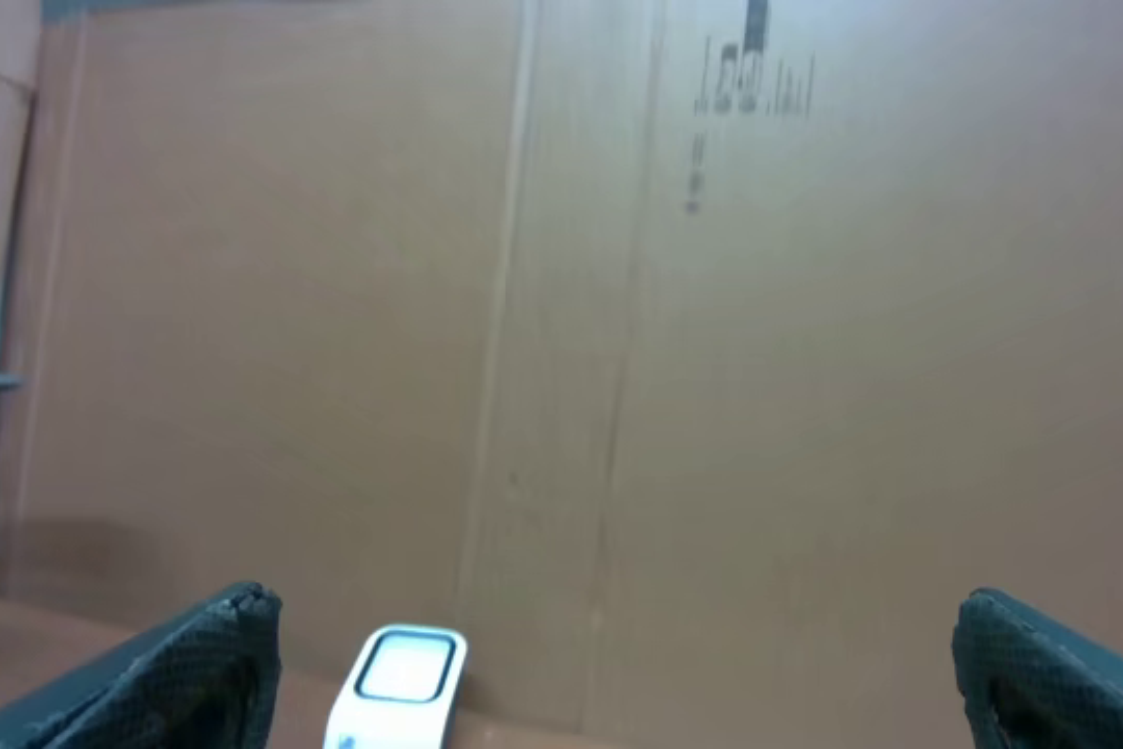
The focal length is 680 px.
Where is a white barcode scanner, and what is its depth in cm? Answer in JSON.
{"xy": [392, 714], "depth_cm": 52.4}
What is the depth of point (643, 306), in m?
0.648
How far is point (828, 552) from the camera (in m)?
0.600
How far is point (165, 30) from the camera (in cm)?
80.8
